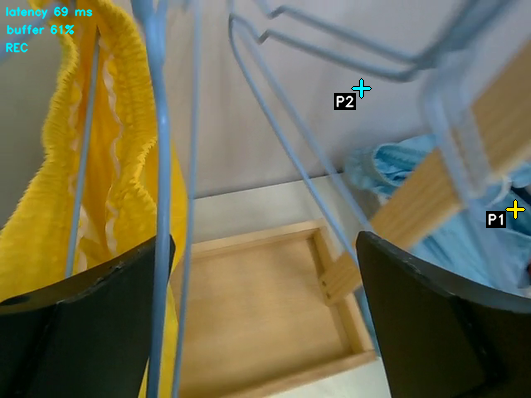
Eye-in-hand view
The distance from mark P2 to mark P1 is 31.1 centimeters.
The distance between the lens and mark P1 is 50.9 centimeters.
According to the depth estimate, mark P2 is 50.2 centimeters from the camera.
